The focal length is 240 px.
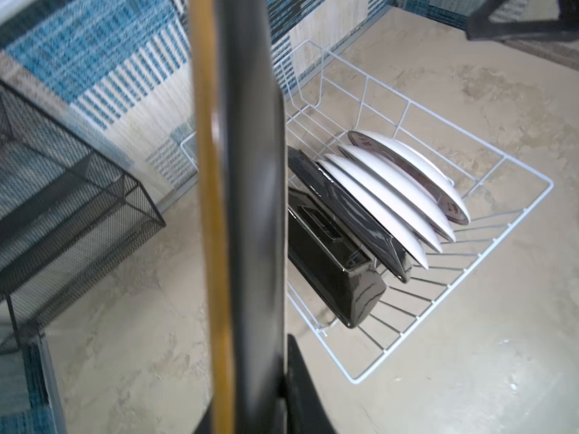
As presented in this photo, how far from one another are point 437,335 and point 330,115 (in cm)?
43.4

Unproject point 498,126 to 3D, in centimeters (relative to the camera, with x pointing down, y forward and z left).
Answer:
(-15.8, 48.5, -38.4)

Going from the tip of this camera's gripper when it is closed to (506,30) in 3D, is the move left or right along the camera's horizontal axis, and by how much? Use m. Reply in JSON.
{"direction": "right", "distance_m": 0.165}

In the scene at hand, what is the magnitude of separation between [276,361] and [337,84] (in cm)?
63.3

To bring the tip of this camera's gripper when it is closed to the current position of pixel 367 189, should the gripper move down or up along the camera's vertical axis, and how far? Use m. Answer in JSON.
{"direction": "up", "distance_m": 0.077}

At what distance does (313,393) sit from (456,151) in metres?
0.535

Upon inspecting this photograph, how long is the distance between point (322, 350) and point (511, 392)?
240mm

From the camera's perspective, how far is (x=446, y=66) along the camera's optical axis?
1.824ft

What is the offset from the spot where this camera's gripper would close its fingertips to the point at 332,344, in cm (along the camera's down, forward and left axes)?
(13.8, 29.9, -7.5)

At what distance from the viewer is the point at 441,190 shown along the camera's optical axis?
281mm

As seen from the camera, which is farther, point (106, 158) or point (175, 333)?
point (175, 333)

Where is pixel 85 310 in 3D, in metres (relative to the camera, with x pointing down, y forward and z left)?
(0.184, 0.478, 0.431)

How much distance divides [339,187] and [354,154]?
5.9 cm

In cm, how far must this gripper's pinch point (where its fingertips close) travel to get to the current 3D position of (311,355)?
33.8

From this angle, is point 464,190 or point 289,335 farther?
point 464,190

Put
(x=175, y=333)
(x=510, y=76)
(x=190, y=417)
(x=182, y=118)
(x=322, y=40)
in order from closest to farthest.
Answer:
1. (x=190, y=417)
2. (x=175, y=333)
3. (x=182, y=118)
4. (x=510, y=76)
5. (x=322, y=40)

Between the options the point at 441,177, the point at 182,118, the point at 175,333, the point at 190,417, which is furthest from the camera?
the point at 182,118

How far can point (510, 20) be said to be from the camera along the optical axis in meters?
0.189

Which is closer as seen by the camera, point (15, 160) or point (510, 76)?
point (15, 160)

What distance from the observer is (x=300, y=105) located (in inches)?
23.01

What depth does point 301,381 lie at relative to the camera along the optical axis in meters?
0.070

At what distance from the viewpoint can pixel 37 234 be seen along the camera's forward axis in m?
0.393

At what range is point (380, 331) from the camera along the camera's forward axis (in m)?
0.393

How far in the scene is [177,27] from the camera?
378mm

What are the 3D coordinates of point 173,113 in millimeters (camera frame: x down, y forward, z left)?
(-195, 462, 233)

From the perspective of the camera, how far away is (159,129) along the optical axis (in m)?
0.461

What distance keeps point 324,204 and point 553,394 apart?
0.379 metres
